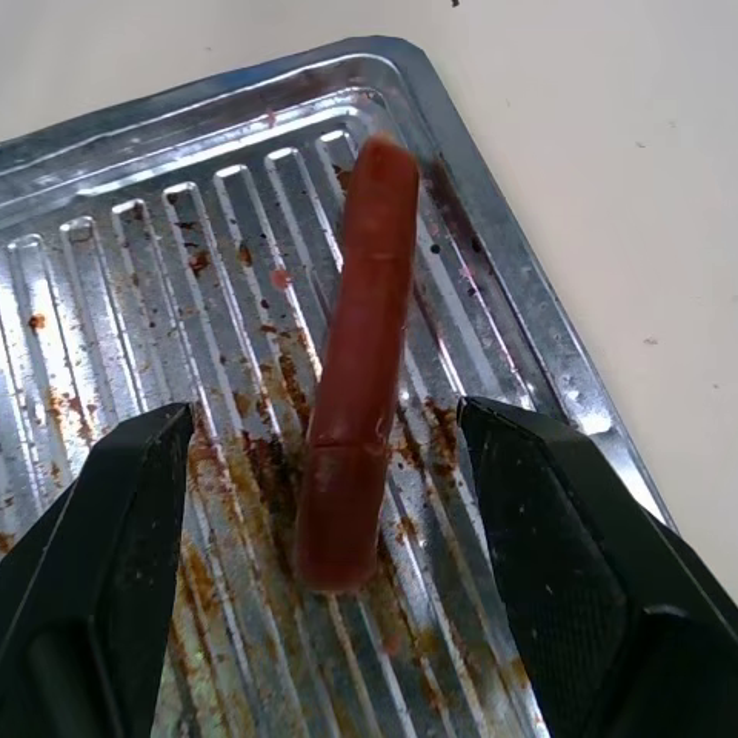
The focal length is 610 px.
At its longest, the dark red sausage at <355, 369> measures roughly 10 centimeters.
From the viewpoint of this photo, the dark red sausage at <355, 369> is 11 centimeters away.
